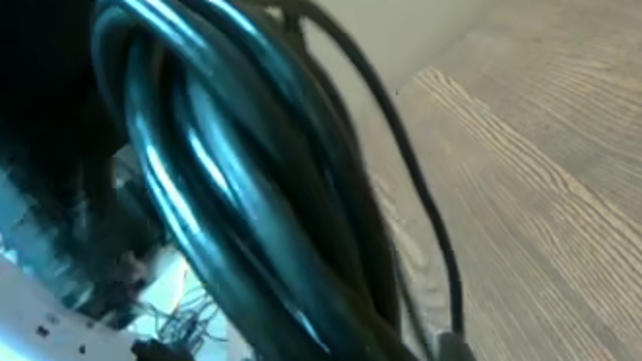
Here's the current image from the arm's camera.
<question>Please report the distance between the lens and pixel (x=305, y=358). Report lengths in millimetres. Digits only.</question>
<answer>73</answer>
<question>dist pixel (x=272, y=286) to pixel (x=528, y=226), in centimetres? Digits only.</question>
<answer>51.6</answer>
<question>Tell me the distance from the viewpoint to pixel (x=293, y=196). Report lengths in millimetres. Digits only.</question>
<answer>78</answer>
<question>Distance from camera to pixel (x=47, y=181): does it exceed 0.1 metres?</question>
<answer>yep</answer>
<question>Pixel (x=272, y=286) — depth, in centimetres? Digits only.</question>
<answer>7.7</answer>
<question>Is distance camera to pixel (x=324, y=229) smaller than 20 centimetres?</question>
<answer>yep</answer>
